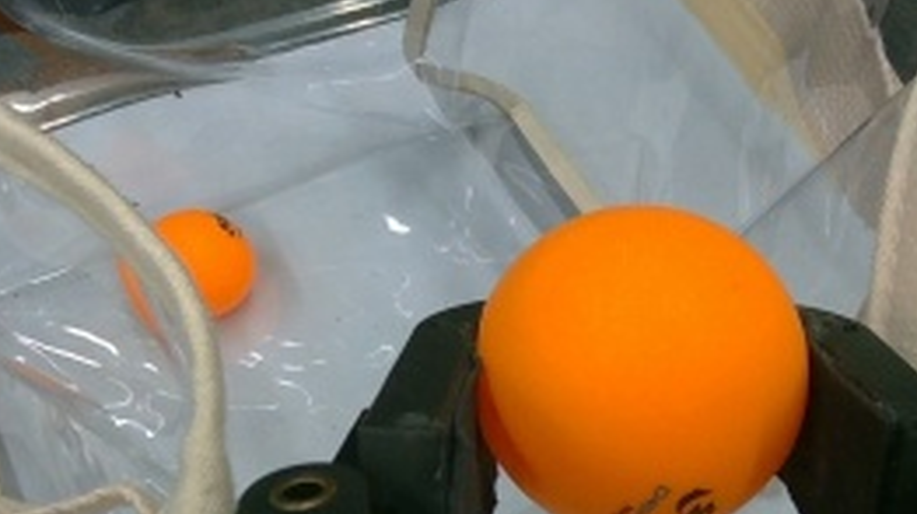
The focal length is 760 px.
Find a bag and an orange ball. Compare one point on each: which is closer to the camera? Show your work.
Bag: at (397, 145), depth: about 33.7 cm
Orange ball: at (642, 333), depth: about 7.8 cm
Comparison: 7.8 < 33.7
Answer: orange ball
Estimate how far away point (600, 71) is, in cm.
36.9
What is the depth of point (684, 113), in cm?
36.3
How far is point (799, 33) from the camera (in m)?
0.19
